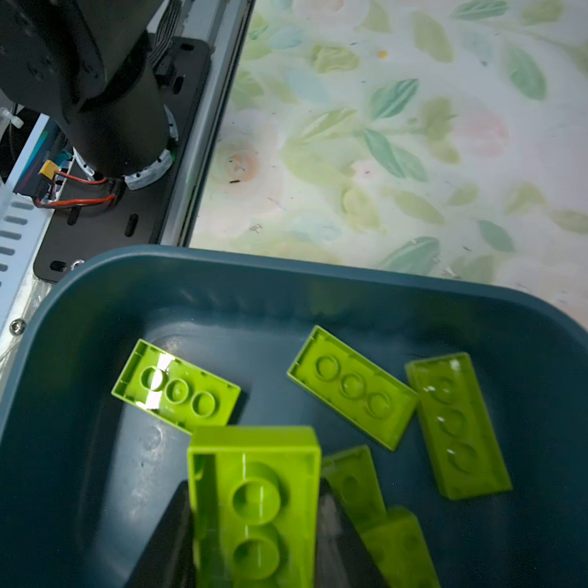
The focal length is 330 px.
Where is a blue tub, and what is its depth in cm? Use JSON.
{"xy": [82, 472], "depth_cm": 17.7}
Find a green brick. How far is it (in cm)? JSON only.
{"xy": [363, 393], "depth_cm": 17.9}
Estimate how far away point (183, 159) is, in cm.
23.5
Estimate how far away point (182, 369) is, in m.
0.185
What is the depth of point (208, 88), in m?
0.253
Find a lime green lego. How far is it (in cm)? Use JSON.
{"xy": [252, 466], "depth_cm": 7.4}
